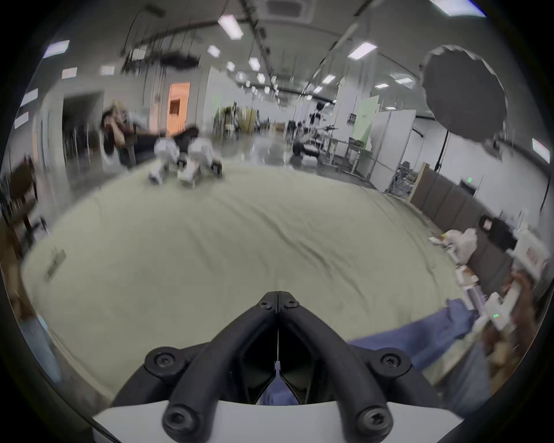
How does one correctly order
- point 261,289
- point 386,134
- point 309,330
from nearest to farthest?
point 309,330 → point 261,289 → point 386,134

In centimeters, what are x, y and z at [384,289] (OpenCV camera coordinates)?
(26.7, 16.8, 33.0)

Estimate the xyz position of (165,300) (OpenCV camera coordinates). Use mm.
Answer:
(-187, 132, 211)

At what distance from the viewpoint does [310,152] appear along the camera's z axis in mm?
3651

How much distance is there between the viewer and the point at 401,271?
394 millimetres

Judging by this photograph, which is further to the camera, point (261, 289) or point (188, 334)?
point (261, 289)

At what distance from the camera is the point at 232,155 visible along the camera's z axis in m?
3.206

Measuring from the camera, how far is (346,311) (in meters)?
0.271

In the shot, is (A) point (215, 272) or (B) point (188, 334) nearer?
(B) point (188, 334)

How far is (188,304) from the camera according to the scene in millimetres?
219

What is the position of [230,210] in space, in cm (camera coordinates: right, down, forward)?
(-14.4, -3.7, 48.8)

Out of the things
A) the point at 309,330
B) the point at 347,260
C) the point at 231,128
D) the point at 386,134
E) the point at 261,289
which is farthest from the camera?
the point at 231,128

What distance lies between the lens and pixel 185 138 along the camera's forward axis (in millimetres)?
1130

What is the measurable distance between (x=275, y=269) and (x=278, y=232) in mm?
129

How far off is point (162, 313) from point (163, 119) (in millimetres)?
7764

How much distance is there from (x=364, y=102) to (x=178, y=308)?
5.004 m

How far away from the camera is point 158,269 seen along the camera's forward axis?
25.4 cm

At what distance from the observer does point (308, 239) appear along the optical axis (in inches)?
17.31

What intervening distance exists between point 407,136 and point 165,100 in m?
7.960

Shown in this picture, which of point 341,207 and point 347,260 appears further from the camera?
point 341,207

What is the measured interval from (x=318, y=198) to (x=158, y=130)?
7.614 m

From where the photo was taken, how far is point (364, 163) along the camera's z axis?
3565mm

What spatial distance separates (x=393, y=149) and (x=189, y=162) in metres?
3.284
